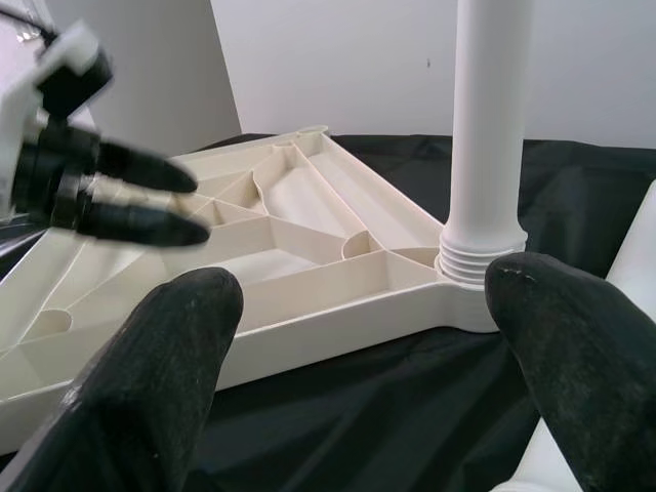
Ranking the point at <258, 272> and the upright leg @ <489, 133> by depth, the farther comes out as the point at <258, 272>.
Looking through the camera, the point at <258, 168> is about 0.483 meters away.
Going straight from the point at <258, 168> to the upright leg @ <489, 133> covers 0.324 meters.
